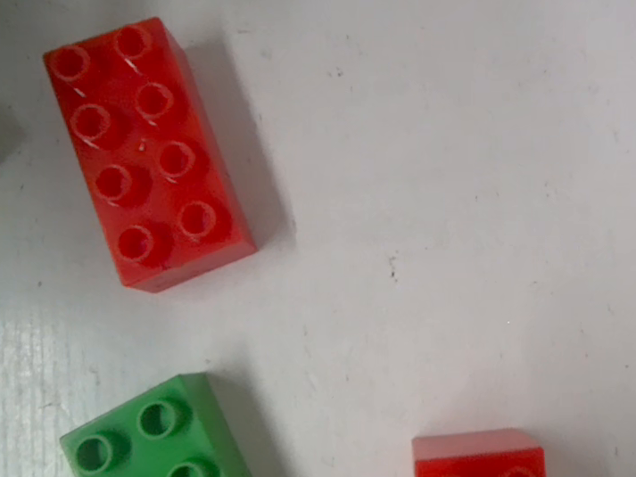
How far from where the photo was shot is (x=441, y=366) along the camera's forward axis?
0.180 meters

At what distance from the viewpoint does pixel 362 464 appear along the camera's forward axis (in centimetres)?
17.9

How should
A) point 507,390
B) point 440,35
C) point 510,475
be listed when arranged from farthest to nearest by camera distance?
point 440,35 > point 507,390 > point 510,475

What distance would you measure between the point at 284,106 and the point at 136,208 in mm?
53

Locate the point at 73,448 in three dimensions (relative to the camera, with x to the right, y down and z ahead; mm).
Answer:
(-57, 49, 168)

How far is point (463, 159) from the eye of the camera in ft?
0.622

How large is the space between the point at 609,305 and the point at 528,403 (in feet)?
0.130

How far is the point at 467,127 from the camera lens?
0.627 feet

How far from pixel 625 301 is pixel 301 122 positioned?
0.382 feet

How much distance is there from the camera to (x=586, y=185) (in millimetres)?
183

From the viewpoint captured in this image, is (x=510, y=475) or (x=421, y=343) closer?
(x=510, y=475)

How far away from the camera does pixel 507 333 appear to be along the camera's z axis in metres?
0.179

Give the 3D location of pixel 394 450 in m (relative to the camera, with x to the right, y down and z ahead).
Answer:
(0.024, 0.059, 0.178)

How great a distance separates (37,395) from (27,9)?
0.108 metres

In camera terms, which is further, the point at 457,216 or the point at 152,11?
the point at 152,11

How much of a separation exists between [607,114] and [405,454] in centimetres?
12.2

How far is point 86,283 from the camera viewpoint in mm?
198

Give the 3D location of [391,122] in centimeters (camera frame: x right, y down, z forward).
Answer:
(2.5, -3.4, 19.4)

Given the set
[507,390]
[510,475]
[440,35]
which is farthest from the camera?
[440,35]

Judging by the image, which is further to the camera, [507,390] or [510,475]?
[507,390]

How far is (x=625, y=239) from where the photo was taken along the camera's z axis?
0.586 feet

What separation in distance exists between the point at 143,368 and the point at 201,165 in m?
0.058

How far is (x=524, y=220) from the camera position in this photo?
18.4 cm
